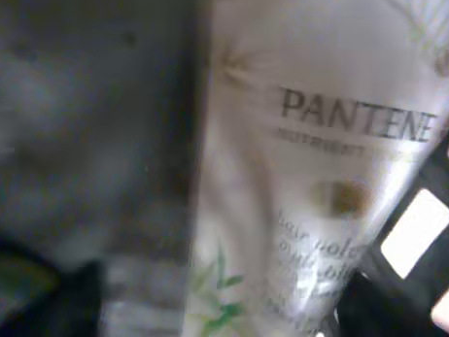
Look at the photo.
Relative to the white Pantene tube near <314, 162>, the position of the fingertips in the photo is lower.
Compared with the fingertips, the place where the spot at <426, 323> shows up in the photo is lower.
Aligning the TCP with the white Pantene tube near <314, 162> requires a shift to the right.
